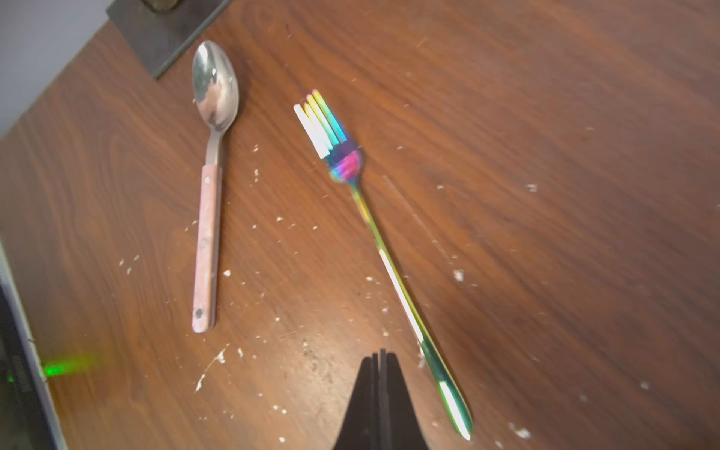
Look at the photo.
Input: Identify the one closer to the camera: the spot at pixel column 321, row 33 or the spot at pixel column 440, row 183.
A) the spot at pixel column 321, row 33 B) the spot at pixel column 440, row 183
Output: B
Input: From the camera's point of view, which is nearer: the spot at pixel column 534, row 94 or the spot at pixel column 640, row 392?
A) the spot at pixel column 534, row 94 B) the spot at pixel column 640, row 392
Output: B
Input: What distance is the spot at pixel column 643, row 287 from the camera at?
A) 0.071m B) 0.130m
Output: B
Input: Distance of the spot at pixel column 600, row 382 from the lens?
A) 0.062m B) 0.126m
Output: B
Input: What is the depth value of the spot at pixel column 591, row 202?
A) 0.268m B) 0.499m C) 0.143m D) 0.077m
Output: C
